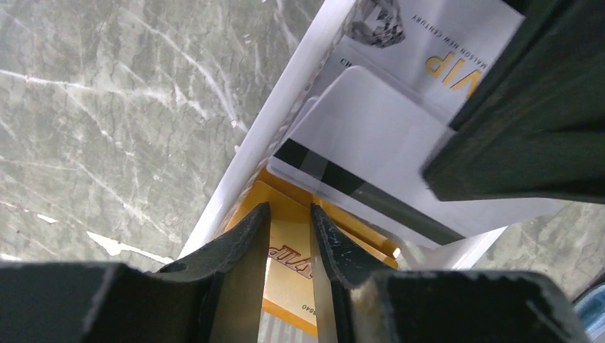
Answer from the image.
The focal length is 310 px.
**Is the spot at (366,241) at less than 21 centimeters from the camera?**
Yes

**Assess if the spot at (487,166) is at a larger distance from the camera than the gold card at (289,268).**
No

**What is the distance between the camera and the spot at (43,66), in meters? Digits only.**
0.154

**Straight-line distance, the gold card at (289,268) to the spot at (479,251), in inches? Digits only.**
3.5

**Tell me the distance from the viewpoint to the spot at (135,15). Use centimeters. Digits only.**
14.7

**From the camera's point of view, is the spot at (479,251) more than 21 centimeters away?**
No

